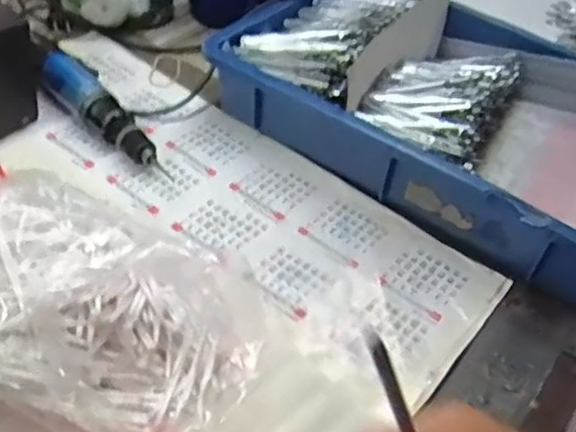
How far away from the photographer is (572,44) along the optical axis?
2.940ft

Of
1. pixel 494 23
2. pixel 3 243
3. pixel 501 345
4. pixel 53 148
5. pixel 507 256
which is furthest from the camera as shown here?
pixel 494 23

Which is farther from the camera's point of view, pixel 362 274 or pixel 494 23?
pixel 494 23

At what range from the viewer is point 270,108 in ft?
1.931

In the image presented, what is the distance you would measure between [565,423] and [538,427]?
0.020 m

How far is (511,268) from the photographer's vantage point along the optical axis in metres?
0.526

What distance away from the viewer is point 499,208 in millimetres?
486

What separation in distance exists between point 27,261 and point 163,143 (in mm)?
233

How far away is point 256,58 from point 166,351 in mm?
306

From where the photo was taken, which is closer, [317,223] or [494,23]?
[317,223]

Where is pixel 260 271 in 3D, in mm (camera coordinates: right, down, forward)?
(-23, 46, 505)

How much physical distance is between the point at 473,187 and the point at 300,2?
1.100 ft

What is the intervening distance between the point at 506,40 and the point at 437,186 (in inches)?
10.90

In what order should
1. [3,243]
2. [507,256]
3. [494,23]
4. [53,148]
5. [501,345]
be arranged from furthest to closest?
1. [494,23]
2. [53,148]
3. [507,256]
4. [501,345]
5. [3,243]

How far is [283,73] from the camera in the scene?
0.582 meters

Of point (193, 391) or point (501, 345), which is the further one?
point (501, 345)

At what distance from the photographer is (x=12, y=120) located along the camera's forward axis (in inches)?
23.56

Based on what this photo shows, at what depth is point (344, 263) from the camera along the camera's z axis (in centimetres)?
51.6

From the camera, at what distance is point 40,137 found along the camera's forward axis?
1.960 feet

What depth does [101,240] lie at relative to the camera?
0.426 meters

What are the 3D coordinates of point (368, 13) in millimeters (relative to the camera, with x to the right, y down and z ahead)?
(87, -215, 669)

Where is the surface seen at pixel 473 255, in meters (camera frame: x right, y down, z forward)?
(0.168, 0.036, 0.549)

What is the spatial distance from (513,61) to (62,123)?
0.484 metres
